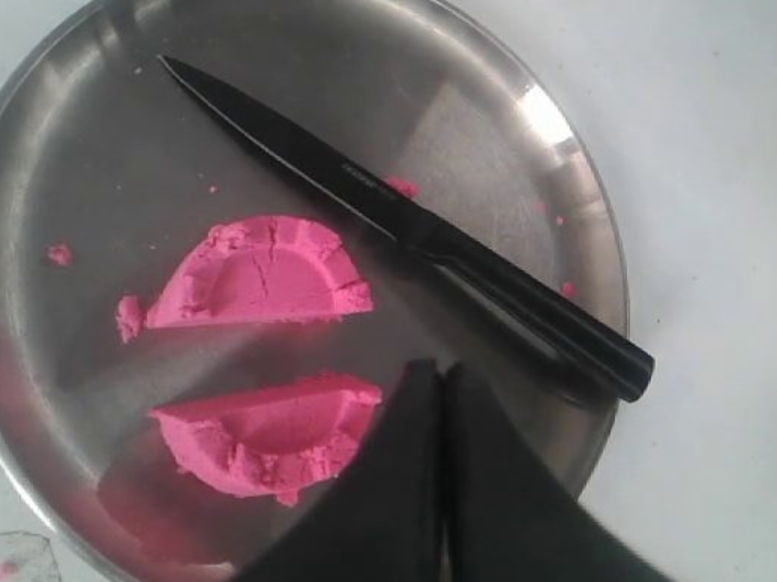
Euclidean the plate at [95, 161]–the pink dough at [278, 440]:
0.118 m
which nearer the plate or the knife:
the plate
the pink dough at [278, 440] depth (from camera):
0.235 m
